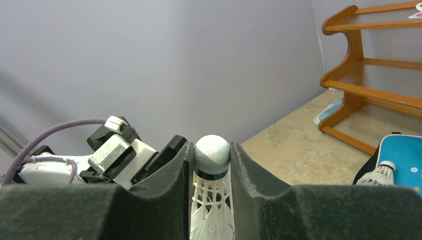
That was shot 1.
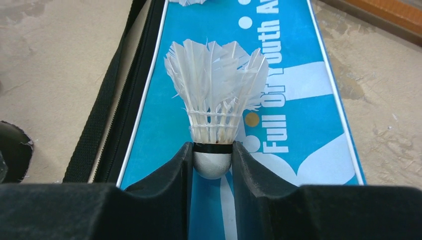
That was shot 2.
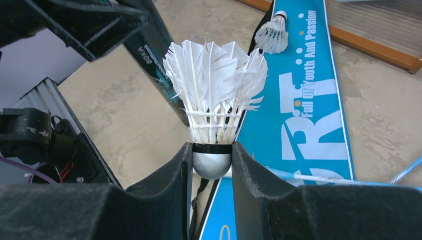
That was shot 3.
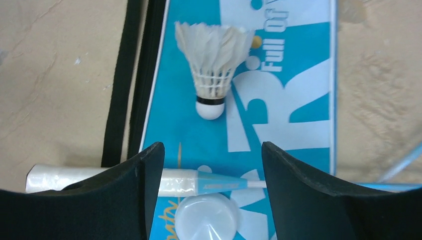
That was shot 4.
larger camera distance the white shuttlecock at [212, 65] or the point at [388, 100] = The point at [388, 100]
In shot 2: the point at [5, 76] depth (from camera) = 19.3 centimetres
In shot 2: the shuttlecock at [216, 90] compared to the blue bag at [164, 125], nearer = The shuttlecock
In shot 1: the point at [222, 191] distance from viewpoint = 14.6 centimetres
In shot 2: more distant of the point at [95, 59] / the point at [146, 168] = The point at [95, 59]
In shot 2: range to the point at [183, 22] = 19.5 centimetres
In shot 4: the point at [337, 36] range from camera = 21.3 centimetres
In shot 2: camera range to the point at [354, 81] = 20.2 centimetres
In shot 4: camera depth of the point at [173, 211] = 22.8 centimetres
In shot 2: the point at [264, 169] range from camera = 9.5 centimetres
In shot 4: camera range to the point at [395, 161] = 22.3 centimetres
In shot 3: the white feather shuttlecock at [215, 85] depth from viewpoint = 12.1 centimetres
